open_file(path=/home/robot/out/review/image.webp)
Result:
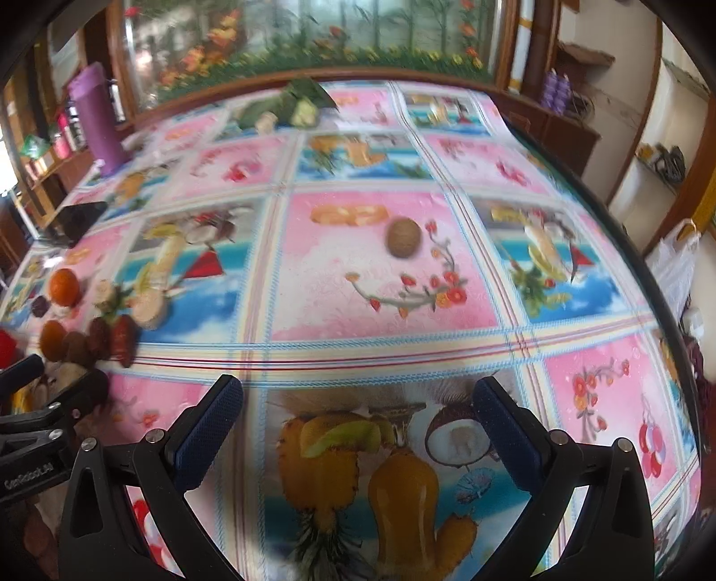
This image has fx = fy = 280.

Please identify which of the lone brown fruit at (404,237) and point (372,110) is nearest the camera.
The lone brown fruit at (404,237)
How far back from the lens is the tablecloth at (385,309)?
Roughly 0.144 m
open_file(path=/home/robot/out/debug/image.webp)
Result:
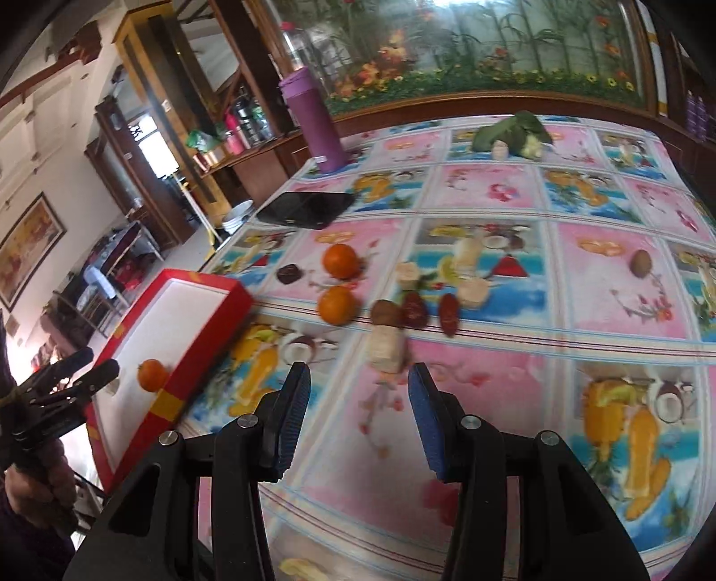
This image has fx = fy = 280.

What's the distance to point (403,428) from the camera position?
Roughly 0.150 m
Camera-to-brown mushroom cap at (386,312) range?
Roughly 0.191 m
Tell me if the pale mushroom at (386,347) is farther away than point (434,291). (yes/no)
No
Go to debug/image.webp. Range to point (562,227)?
Roughly 0.206 m
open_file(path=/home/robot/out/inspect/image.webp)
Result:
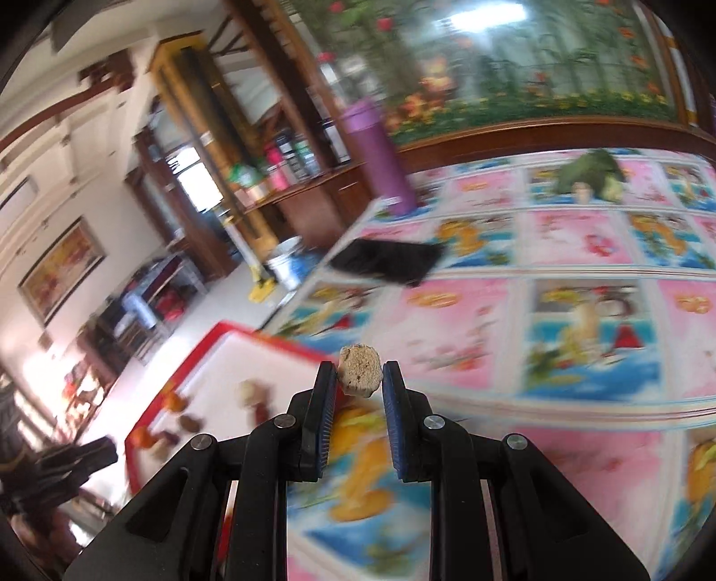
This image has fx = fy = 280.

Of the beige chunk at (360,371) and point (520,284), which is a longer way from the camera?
Point (520,284)
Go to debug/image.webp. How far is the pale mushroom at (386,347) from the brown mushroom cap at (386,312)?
Roughly 0.030 m
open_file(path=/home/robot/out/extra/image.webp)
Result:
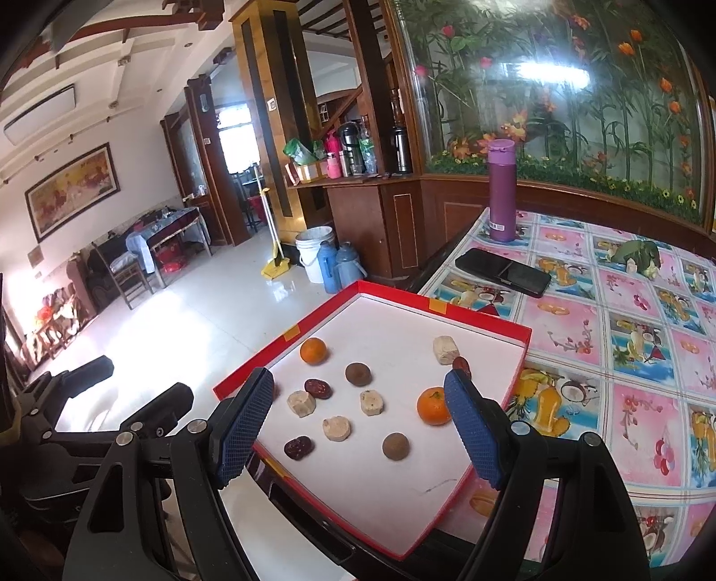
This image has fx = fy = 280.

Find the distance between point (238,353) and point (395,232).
Roughly 1.235 m
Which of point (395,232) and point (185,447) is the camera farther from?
Point (395,232)
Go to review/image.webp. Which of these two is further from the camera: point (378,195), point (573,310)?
Point (378,195)
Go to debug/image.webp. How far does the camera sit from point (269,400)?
Roughly 0.089 m
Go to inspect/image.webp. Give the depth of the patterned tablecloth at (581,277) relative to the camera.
Roughly 0.199 m
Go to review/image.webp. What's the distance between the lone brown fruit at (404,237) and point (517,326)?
Roughly 0.092 m
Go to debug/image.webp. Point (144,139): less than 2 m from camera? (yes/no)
No
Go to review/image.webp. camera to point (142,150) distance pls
Roughly 0.338 m
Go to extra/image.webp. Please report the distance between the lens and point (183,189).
Roughly 3.928 m
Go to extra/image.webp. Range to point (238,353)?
Roughly 1.593 m
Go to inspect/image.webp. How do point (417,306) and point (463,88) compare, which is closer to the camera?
Point (417,306)
